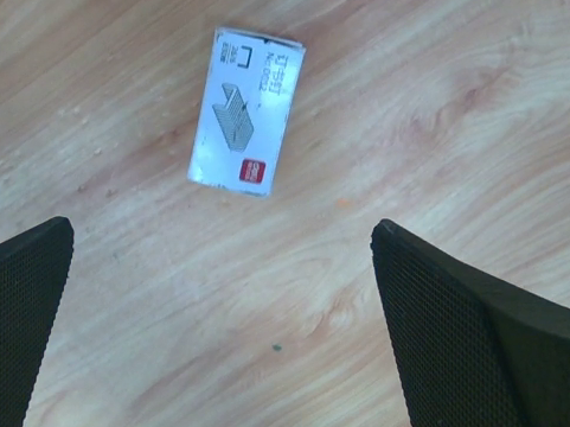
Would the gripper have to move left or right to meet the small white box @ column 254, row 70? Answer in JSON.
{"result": "right"}
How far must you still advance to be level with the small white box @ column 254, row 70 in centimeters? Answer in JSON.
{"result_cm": 5.4}
